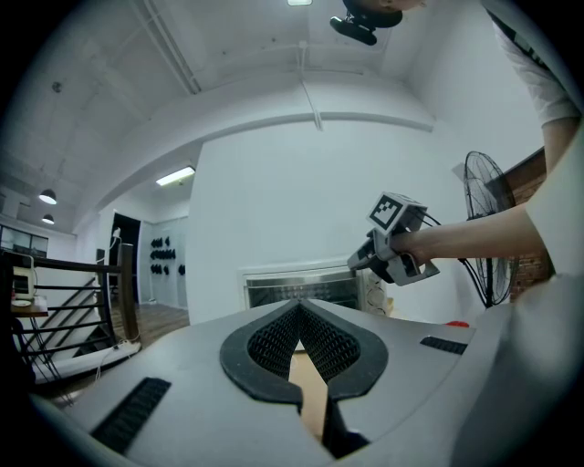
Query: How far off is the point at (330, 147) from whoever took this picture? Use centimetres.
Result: 88.8
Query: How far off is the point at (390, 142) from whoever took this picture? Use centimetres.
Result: 87.5
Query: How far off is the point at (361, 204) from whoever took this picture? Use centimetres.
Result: 79.3
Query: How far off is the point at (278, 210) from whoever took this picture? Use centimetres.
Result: 82.1
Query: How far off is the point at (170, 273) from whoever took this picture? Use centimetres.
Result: 285.2
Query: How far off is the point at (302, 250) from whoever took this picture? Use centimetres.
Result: 76.5
